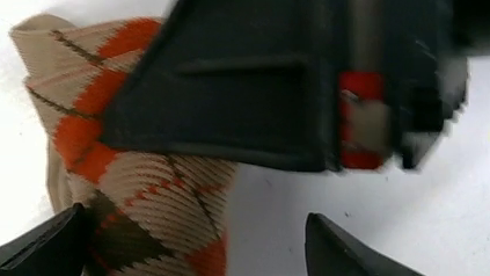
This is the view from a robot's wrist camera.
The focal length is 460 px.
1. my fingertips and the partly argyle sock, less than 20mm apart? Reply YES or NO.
NO
